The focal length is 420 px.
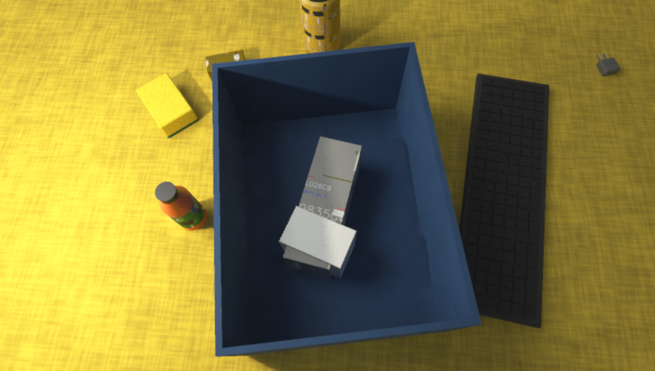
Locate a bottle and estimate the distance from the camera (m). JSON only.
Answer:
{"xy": [181, 205], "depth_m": 0.615}

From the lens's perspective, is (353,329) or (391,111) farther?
(391,111)

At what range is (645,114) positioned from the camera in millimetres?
756

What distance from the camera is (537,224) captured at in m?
0.668

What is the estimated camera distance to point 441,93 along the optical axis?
2.572 ft

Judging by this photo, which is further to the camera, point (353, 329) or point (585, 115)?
point (585, 115)

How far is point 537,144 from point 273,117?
0.463 m

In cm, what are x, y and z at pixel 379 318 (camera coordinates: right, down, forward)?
(7.9, 20.2, 63.5)

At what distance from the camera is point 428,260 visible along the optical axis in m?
0.655

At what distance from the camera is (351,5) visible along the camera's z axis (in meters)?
0.870

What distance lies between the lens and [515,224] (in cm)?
67.3

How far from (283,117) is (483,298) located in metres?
0.447

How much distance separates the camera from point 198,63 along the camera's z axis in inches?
32.47

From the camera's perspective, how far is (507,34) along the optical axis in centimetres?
83.1

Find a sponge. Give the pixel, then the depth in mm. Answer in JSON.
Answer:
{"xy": [167, 105], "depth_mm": 742}

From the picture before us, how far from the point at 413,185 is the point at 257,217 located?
266 mm

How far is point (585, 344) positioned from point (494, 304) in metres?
0.142

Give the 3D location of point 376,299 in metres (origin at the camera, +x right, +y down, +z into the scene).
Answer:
(0.076, 0.176, 0.646)

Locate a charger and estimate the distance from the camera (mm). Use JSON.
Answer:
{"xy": [607, 66], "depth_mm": 777}

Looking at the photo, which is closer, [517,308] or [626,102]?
[517,308]

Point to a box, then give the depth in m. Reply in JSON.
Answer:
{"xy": [319, 239], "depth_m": 0.597}
